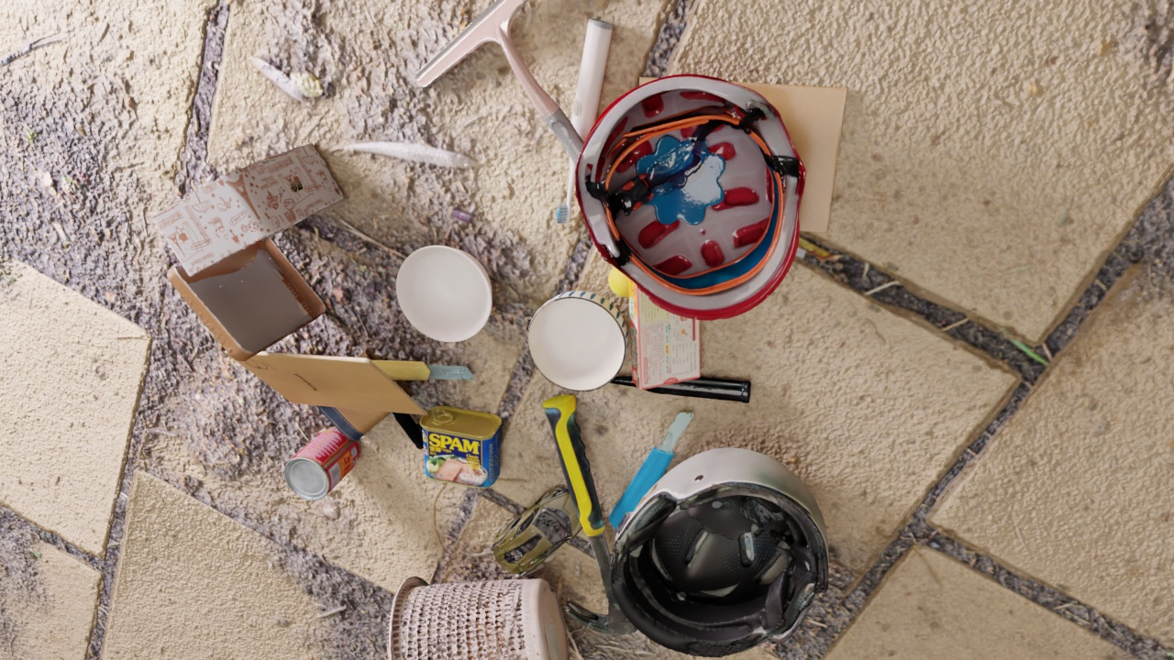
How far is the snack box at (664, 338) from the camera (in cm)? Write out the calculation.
Edges: (640, 289), (640, 388)
Actual span ≈ 11.2 cm
Span in the image = 388 − 289 = 99 px
Focal length ≈ 840 px
Distance from the camera = focal length × actual span ÷ span in the image = 840 × 11.2 ÷ 99 = 95.0 cm
